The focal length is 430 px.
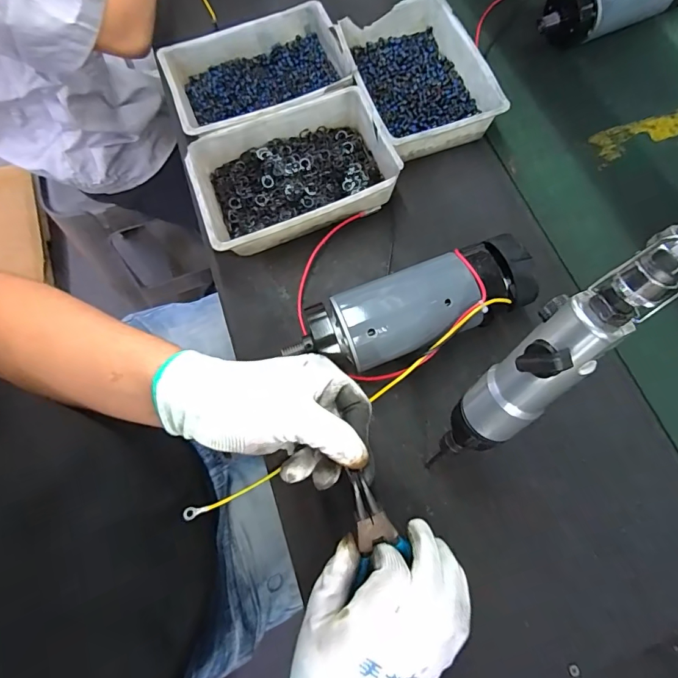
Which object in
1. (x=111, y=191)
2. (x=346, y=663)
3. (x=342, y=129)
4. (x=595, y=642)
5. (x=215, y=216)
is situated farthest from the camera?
(x=111, y=191)

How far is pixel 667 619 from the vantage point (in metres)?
0.35

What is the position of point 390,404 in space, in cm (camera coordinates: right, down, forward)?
(5.0, 6.0, 41.0)

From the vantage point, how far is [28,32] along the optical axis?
451mm

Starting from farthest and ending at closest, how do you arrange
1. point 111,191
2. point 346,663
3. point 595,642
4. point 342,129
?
point 111,191 → point 342,129 → point 595,642 → point 346,663

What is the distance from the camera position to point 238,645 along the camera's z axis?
50.4 cm

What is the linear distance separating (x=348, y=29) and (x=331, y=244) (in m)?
0.28

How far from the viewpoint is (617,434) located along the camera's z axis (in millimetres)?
376

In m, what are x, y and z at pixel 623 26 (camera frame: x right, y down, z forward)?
(0.388, -0.425, 0.532)

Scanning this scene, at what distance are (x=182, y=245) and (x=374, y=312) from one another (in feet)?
4.04

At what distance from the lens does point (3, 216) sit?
1.30 metres

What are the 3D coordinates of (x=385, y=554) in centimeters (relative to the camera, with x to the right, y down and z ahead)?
(3.2, 14.4, 30.1)

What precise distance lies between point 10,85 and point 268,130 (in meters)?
0.38

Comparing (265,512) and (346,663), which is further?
(265,512)

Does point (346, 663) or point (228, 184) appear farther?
point (228, 184)

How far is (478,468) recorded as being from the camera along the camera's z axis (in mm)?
390

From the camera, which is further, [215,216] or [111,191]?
[111,191]

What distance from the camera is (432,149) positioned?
0.47m

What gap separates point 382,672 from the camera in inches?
11.01

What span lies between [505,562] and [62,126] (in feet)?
2.64

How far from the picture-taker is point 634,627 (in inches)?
13.60

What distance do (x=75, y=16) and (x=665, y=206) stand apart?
2.256ft

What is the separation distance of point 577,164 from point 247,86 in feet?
1.36
